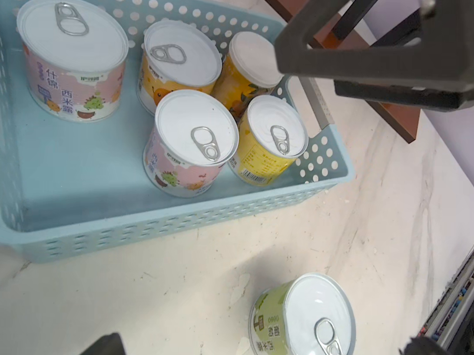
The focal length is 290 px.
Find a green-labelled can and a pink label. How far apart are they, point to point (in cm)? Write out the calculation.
Green-labelled can: pixel (303, 325), depth ~ 23.5 cm
Pink label: pixel (74, 92), depth ~ 23.8 cm
Offset across the image ~ 25.6 cm
Depth offset = 23.8 - 23.5 = 0.3 cm
Straight-line distance = sqrt(offset across the image**2 + depth offset**2) = sqrt(25.6**2 + 0.3**2) = 25.6 cm
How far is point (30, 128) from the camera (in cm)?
24.7
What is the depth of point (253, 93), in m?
0.329
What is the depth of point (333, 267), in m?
0.355
